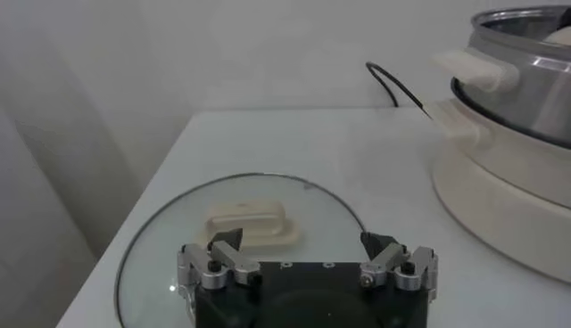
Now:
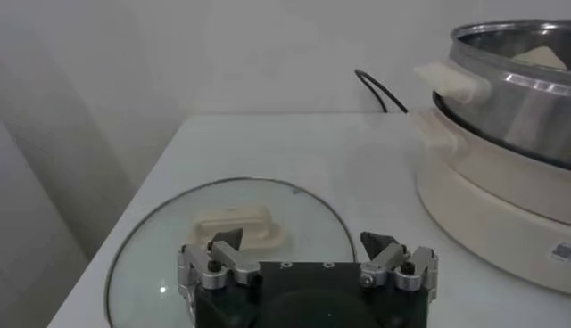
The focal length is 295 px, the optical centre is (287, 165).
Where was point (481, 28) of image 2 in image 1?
[502, 15]
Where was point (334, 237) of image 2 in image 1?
[349, 233]
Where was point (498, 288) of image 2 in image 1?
[524, 286]
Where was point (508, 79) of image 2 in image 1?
[535, 64]
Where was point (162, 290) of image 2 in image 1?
[172, 288]
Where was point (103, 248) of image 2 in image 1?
[112, 245]
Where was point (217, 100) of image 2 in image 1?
[224, 96]
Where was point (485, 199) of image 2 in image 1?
[510, 192]
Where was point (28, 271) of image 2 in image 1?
[37, 270]
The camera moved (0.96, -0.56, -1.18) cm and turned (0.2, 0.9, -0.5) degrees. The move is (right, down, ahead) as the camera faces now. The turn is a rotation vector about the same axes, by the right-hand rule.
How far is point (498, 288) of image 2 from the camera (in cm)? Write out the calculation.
Same point in image 1: (524, 286)
Lens distortion: small
Without the rotation = (524, 286) rotated by (-0.2, -0.9, 0.5) degrees = (516, 288)
Shift in x = 516 - 498 = 18 px
Pixels from centre = 516 - 287 = 229 px
Depth = (focal length * move right - pixels from centre * move ahead) / shift = (295 * 0.96 - 229 * (-1.18)) / 18 = (283.2 - (-270.22)) / 18 = 553.42 / 18 = 30.7 cm
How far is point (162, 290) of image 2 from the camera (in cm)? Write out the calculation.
Same point in image 1: (172, 288)
Lens distortion: small
Without the rotation = (172, 288) rotated by (-0.2, -0.9, 0.5) degrees = (165, 289)
Shift in x = 165 - 162 = 3 px, too small to triangulate
Estimated depth: about 30.6 cm
